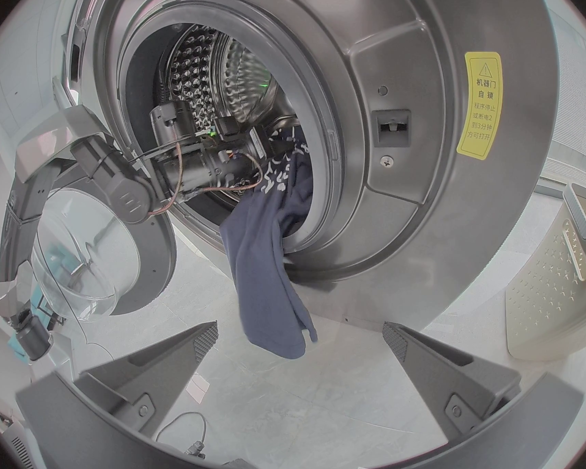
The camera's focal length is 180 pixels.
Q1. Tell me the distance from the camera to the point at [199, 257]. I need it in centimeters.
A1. 85.8cm

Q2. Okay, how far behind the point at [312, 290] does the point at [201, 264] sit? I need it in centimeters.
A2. 49.4cm

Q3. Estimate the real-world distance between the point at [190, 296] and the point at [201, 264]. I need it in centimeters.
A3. 17.3cm

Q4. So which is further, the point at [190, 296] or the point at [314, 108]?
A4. The point at [190, 296]

